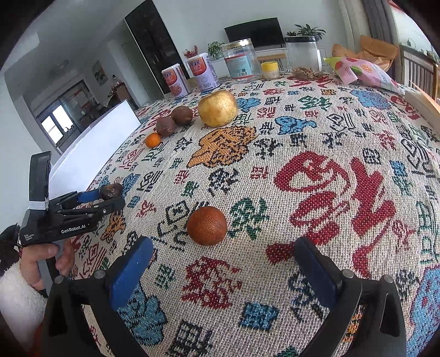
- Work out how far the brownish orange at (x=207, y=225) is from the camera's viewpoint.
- around 12.0 centimeters
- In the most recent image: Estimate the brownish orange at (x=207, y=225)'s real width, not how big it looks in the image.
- around 3.1 centimeters
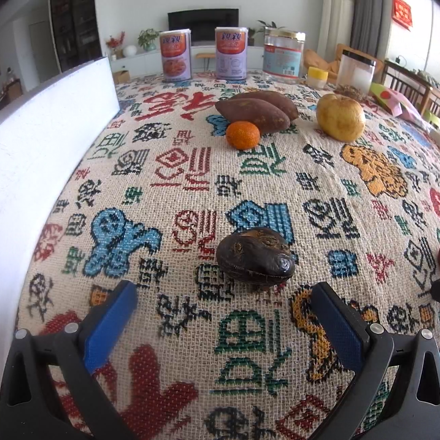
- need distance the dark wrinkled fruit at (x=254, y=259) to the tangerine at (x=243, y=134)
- around 12.5 centimeters
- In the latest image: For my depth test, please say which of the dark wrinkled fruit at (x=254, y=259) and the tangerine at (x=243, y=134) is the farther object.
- the tangerine
